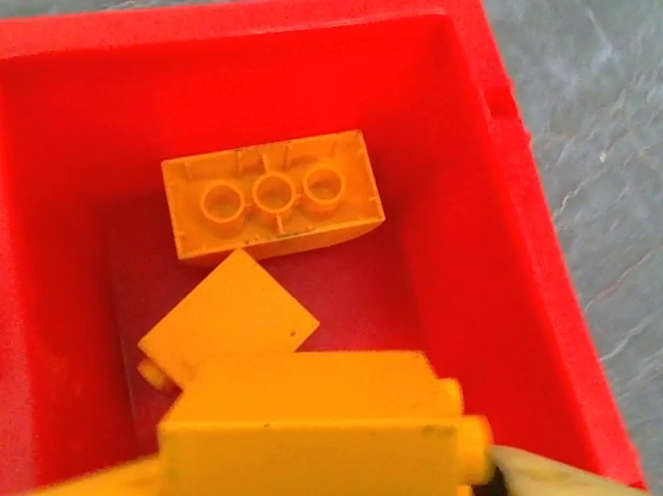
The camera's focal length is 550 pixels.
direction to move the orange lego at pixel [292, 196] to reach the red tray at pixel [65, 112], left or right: left
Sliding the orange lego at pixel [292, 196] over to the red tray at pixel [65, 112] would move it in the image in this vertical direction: up.
